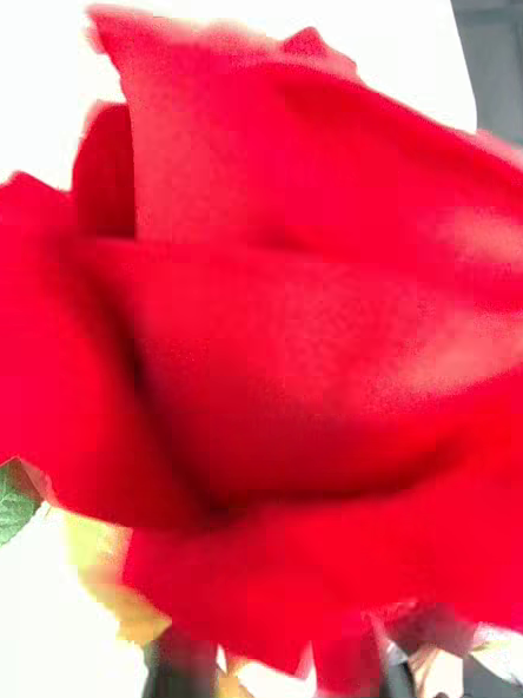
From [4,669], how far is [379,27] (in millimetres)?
378

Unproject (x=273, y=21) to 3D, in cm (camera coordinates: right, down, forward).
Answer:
(0.5, -14.6, 20.1)

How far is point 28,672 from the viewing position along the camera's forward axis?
22.8 centimetres

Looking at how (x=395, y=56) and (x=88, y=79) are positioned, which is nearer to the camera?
(x=88, y=79)

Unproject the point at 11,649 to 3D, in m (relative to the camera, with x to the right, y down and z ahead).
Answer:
(-0.116, 0.139, 0.215)

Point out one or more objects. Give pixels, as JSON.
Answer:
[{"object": "blurred red bloom", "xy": [290, 350]}]

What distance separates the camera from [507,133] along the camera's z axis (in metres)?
2.13

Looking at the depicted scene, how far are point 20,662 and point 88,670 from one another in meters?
0.05

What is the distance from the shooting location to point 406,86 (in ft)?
0.94

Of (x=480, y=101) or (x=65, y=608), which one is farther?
(x=480, y=101)

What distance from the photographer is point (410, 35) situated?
27.1 centimetres

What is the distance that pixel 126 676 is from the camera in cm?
28.6

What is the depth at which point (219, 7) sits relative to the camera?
0.18 m

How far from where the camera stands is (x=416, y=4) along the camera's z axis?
0.867 ft

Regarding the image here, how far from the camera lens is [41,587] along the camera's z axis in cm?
21.5

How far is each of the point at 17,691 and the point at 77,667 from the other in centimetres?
3.2
